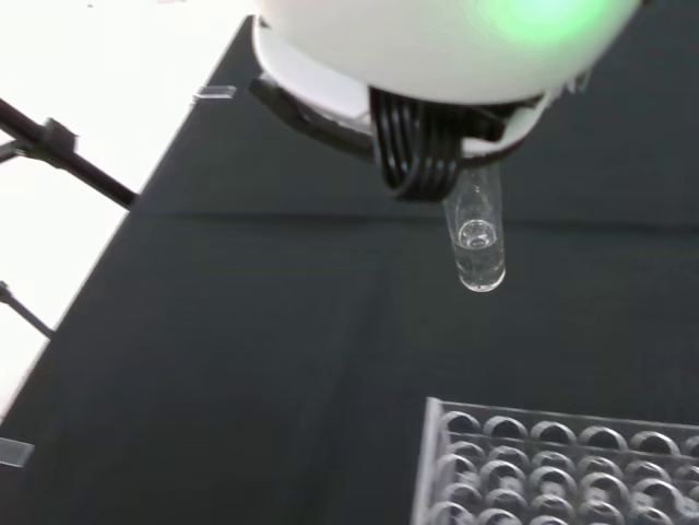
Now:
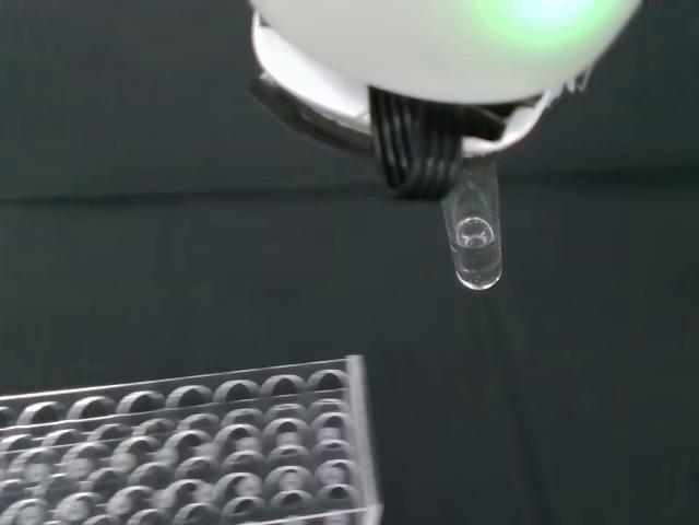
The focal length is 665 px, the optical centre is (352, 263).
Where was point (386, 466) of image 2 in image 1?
out of view
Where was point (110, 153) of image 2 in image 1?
[591, 176]
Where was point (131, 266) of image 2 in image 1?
[625, 292]
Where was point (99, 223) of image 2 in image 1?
[587, 245]
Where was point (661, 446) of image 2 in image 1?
out of view
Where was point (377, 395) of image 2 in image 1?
out of view
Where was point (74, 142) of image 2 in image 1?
[553, 164]
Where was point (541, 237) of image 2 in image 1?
out of view
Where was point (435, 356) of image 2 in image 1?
out of view
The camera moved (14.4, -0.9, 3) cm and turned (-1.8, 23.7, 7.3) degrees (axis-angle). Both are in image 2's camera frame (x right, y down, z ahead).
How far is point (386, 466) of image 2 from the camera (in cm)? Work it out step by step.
Match in image 1: out of view, so can't triangulate
Depth by eye ≈ 39.9 cm
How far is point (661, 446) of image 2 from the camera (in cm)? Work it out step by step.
Match in image 1: out of view, so can't triangulate
Depth by eye ≈ 41.1 cm
